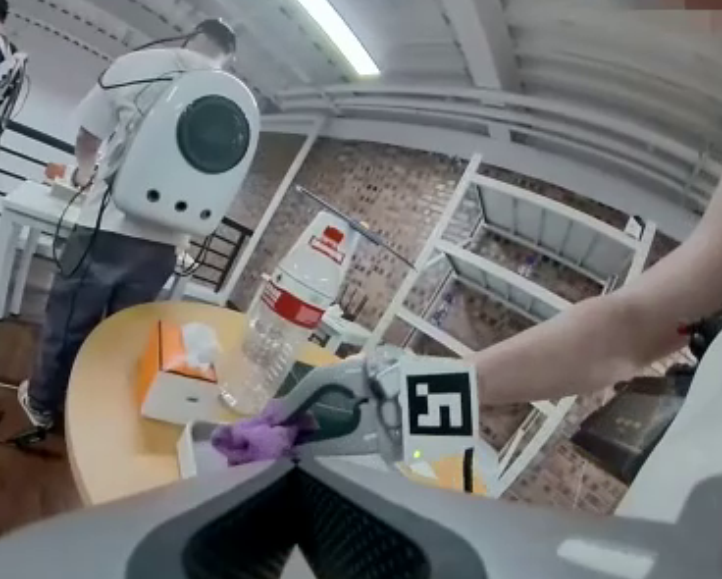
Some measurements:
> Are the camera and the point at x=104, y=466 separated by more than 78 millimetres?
yep
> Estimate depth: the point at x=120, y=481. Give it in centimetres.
It's roughly 19.0 centimetres from the lens.
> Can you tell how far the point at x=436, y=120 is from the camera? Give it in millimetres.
About 2529 millimetres from the camera.
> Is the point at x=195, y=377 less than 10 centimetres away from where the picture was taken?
nope
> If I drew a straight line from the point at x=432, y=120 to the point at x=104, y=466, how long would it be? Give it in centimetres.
About 305.7 centimetres, straight-line.
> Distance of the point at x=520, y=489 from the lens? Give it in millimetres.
I'd estimate 1558 millimetres.
